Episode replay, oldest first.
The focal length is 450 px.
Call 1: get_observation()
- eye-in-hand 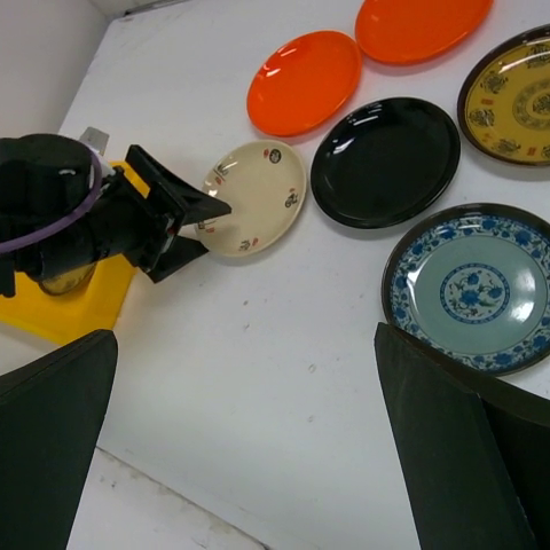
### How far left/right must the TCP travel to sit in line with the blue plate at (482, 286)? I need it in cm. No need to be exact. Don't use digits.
right by nineteen centimetres

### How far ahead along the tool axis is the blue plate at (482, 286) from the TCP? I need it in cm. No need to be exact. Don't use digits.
fifteen centimetres

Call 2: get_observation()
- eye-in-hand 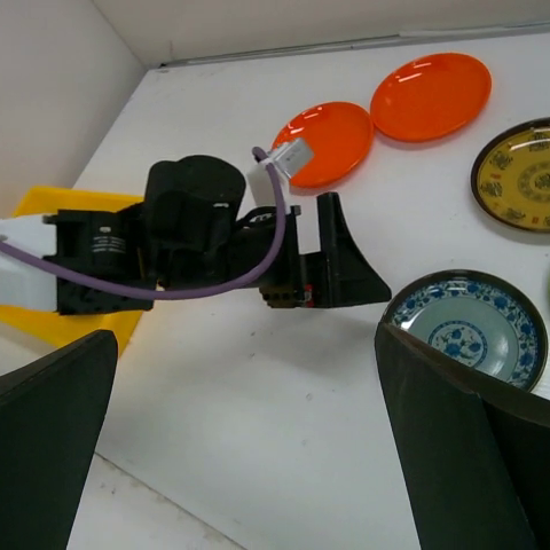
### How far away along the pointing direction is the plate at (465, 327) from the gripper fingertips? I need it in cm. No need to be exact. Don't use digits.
seventeen centimetres

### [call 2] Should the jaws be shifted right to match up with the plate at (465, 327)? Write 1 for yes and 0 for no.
1

